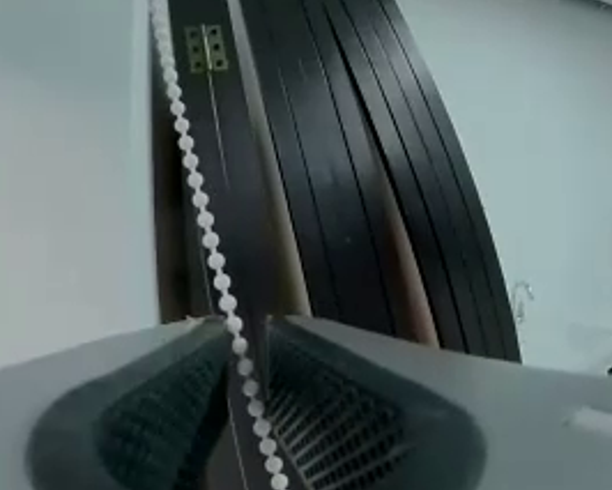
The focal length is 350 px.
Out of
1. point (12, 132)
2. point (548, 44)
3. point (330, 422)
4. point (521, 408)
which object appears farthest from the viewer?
point (548, 44)

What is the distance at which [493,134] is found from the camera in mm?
1662

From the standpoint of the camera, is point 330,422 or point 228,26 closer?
point 330,422

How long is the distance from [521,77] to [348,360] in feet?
7.51

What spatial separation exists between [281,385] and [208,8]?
1.038ft

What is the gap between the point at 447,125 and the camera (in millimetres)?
478

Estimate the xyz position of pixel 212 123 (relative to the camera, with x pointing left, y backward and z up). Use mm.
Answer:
(77, -270, 101)

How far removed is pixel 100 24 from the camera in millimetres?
196

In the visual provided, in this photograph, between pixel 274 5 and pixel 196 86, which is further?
pixel 274 5

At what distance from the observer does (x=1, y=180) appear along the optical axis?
187mm

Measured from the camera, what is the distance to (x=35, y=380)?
2.46 inches

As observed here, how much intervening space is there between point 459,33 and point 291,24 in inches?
67.94

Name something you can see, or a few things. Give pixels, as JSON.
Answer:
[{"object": "bead chain", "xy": [199, 192]}]

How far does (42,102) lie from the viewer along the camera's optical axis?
7.48 inches

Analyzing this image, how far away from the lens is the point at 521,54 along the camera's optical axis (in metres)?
1.77

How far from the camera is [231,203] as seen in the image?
0.28 metres

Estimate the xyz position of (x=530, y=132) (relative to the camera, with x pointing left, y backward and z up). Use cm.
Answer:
(-125.3, -173.9, 54.7)

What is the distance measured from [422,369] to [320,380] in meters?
0.03
